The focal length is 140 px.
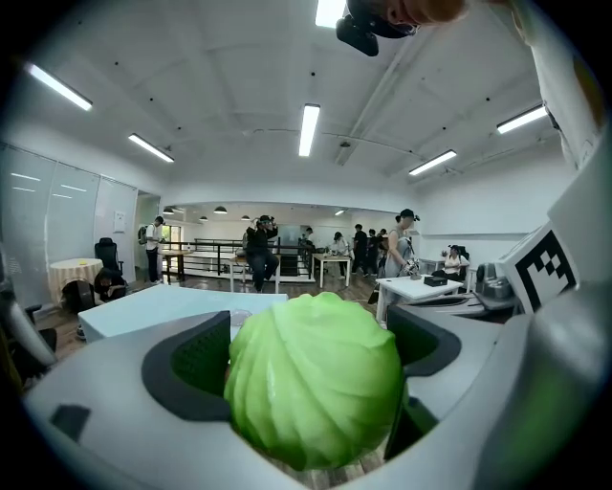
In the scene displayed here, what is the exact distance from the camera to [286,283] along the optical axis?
3.439 meters

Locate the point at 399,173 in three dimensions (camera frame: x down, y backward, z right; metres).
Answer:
(-2.075, -3.674, 2.740)

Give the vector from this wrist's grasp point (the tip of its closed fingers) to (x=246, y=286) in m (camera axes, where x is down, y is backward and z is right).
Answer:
(0.917, -2.874, -1.367)

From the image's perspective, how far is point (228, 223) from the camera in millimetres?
5163

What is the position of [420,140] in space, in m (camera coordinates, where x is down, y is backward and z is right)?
(-2.136, -2.167, 2.336)

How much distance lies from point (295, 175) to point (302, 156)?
0.566m

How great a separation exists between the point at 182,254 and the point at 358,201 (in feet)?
14.508

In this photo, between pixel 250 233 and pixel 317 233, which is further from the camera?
pixel 317 233

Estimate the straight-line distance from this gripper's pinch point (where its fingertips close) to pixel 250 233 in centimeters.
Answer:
260.4

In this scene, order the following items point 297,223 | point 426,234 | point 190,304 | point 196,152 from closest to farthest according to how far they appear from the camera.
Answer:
1. point 190,304
2. point 196,152
3. point 426,234
4. point 297,223

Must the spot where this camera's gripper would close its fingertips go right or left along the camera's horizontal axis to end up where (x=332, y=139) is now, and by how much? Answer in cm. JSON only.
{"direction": "right", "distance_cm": 53.3}

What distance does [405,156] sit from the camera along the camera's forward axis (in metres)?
2.823

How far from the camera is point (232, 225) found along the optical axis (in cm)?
519.8

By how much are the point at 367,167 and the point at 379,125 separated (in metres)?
1.569

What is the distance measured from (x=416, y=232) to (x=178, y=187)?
714.5 cm

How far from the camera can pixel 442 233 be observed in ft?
10.577

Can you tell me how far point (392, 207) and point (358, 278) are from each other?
2351 millimetres

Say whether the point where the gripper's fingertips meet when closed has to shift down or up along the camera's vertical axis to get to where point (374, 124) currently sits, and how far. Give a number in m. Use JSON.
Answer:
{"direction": "up", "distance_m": 2.155}

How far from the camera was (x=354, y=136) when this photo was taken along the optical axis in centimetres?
248.6

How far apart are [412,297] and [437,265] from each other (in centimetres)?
323.7

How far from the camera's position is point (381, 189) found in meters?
3.743

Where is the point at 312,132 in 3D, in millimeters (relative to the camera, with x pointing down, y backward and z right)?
(-1607, -1806, 65)

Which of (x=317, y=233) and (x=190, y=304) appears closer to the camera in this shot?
(x=190, y=304)

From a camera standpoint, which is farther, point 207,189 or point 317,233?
point 317,233

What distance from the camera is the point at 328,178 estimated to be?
3509mm

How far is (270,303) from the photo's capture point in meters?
0.893

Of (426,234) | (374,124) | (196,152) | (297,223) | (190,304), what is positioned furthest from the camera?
(297,223)
